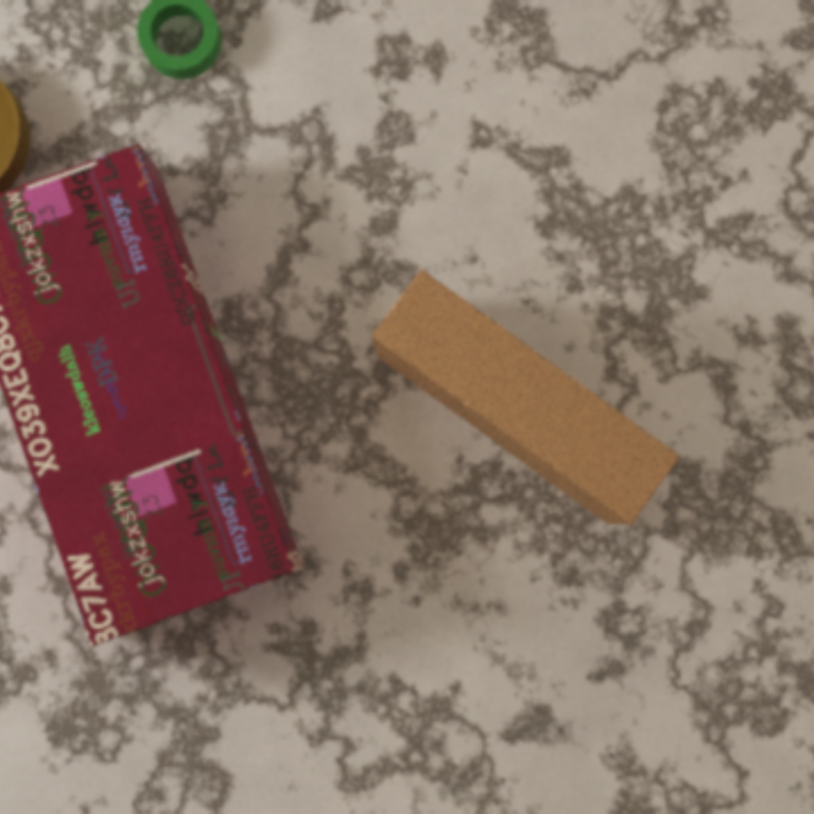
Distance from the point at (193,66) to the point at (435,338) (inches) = 9.5 in
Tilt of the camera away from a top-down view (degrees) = 4 degrees
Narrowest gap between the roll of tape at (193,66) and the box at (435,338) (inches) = 7.6 in
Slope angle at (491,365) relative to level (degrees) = 0 degrees
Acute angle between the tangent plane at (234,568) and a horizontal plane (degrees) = 0 degrees
